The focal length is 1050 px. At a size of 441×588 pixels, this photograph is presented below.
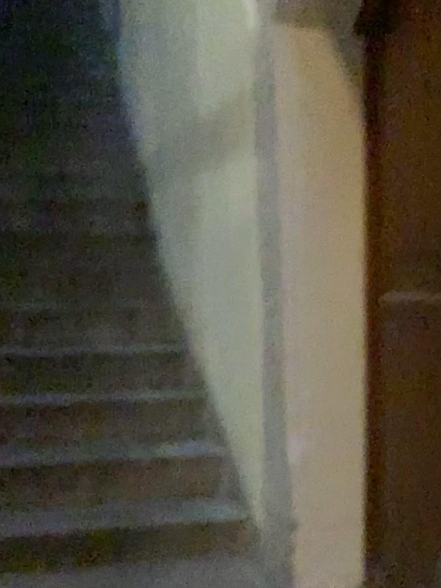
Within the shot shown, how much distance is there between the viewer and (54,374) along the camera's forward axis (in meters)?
4.34

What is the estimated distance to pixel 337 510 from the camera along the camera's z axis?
3.06 metres

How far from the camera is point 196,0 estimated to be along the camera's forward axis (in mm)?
4287

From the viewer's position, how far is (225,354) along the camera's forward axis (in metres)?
3.88

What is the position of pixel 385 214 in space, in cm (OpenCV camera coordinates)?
(49, -24, 310)

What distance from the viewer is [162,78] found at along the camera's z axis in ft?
16.7

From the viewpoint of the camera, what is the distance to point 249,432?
3.63 metres

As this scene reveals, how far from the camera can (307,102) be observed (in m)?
3.00

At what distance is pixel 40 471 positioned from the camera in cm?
378

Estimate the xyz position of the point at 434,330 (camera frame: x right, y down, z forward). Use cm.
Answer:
(56, 10, 268)

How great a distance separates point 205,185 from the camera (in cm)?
411
